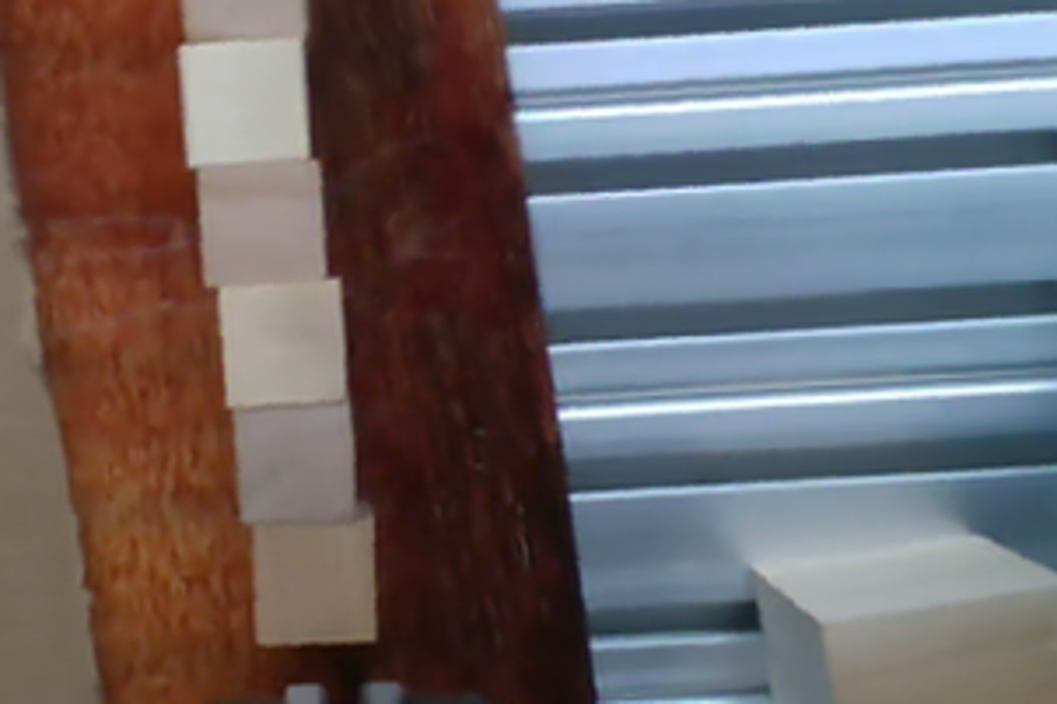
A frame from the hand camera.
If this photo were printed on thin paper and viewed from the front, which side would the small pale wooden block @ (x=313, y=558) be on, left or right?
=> Left.
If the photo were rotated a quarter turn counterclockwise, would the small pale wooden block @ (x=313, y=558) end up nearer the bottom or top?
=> Bottom.
